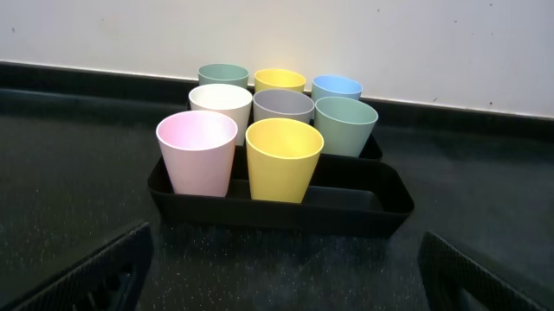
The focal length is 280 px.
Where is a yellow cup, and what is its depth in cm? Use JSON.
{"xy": [283, 141], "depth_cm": 30.3}
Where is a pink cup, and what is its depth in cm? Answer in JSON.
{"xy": [195, 133], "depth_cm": 29.4}
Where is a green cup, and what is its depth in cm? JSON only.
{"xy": [339, 123], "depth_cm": 31.0}
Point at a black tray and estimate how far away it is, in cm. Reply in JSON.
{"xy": [357, 188], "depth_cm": 34.3}
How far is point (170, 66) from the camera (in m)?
0.463
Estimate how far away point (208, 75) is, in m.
0.419
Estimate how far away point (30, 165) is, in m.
0.330
